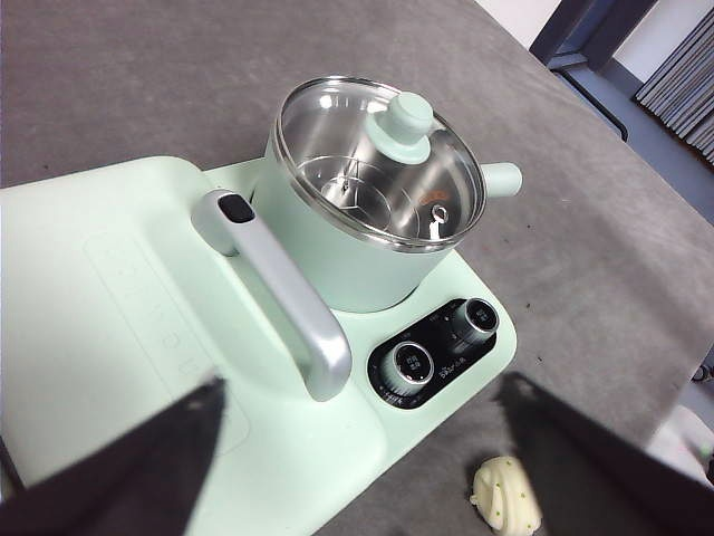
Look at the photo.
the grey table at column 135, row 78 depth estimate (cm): 51
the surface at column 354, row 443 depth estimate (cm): 28
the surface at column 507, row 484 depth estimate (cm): 37
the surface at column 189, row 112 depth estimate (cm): 51
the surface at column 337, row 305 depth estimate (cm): 37
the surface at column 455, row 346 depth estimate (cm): 39
